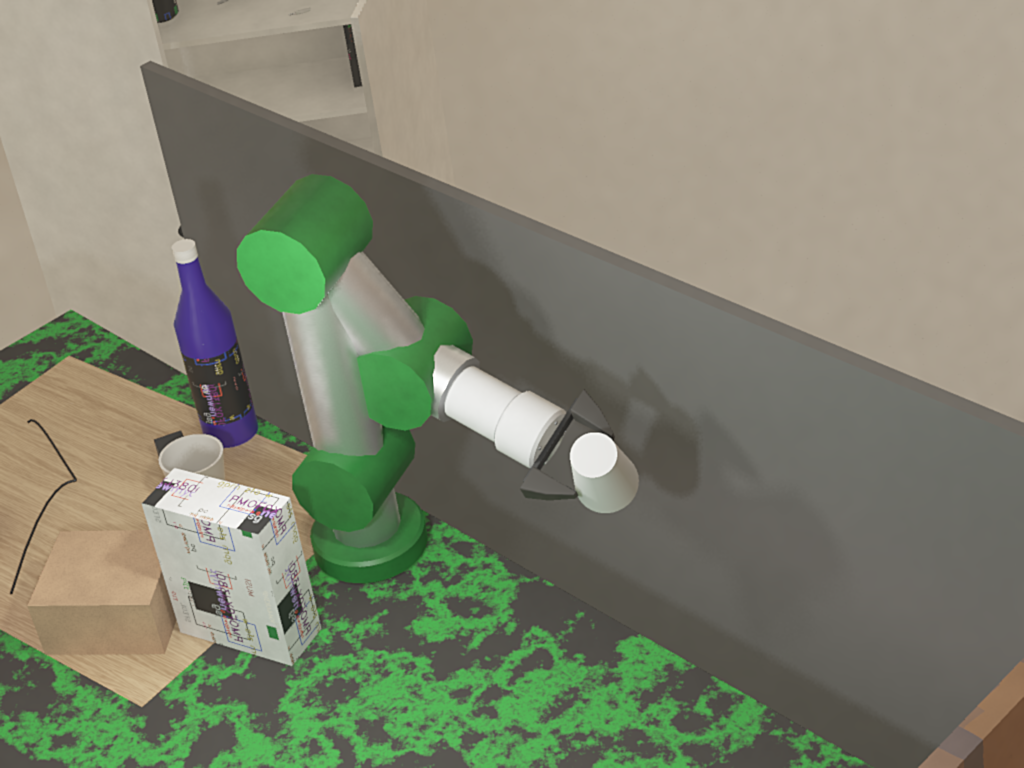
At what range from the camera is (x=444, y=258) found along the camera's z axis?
98.70 inches

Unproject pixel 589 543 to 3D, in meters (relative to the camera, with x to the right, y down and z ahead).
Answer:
(0.107, 0.220, 2.611)

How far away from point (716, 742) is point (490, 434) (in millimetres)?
424

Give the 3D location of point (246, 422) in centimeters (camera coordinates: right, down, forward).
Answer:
(-35.7, 5.2, 255.1)

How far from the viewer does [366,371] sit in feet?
7.12

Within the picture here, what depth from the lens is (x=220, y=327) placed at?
2456 mm

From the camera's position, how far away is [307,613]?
2219mm

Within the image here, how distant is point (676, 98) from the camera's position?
488.8 centimetres

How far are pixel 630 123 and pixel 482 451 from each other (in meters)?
2.28

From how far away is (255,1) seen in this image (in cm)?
377.2

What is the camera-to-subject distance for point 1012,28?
4.98 metres

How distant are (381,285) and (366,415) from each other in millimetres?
168

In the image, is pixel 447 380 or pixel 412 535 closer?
pixel 447 380

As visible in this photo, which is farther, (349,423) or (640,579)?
(640,579)

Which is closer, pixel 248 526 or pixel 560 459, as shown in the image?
pixel 248 526

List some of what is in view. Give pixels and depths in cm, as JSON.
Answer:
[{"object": "box", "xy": [102, 595], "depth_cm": 222.4}]

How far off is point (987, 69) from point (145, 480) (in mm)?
3006

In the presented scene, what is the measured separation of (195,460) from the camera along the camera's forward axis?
2.46 m
